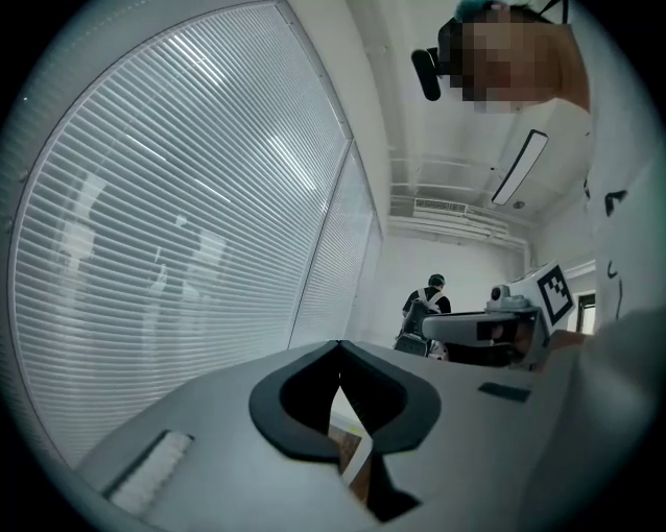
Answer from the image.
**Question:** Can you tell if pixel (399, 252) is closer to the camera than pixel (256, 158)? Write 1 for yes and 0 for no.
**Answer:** 0

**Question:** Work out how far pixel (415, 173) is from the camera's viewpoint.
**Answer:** 7.4 feet

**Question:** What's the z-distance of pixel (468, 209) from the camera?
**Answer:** 7.4 feet

